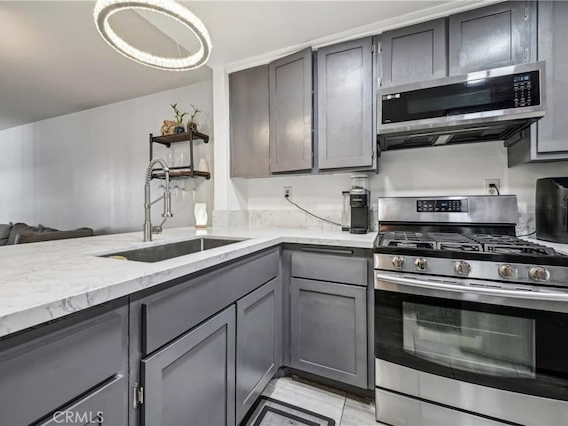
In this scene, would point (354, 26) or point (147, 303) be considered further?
point (354, 26)

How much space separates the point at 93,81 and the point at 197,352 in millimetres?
3047

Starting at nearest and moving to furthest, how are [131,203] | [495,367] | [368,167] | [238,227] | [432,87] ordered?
[495,367] → [432,87] → [368,167] → [238,227] → [131,203]

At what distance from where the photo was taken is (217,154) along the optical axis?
7.51 feet

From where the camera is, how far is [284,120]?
2029mm

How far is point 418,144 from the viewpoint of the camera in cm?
191

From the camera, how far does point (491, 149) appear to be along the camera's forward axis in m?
1.82

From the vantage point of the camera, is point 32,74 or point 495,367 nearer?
point 495,367

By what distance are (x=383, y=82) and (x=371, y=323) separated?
151cm

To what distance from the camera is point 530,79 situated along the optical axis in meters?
1.34

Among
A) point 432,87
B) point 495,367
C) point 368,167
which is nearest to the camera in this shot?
point 495,367

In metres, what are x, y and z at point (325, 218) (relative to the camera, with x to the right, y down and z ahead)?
(0.34, 0.05, 2.22)

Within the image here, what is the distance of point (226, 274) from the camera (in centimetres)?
112

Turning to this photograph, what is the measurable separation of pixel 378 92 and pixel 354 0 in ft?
1.76

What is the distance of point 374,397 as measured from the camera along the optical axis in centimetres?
155

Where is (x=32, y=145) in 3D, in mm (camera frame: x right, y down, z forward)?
(-3975, -1065, 4001)

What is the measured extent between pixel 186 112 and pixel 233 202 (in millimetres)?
1183

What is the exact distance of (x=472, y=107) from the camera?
1441 millimetres

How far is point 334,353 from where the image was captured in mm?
1584

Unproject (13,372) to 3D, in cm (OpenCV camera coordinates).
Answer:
(-51, 30, 47)

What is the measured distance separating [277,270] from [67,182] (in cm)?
375

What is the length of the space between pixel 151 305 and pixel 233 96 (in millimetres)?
1951
